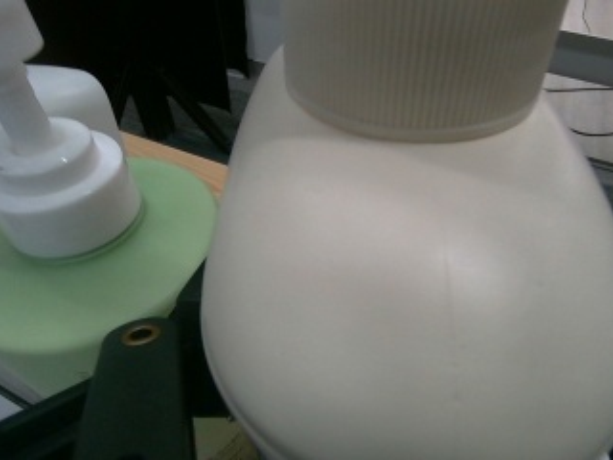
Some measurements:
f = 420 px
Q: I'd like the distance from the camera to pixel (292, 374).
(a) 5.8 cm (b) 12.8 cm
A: a
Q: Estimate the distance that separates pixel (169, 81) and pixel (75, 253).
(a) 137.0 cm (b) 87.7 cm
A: a
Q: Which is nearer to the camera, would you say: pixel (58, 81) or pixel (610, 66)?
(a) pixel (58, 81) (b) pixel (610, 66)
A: a
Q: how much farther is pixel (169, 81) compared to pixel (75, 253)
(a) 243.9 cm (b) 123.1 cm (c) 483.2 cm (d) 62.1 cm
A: b
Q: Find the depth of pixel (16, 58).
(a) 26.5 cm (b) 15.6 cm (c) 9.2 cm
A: c
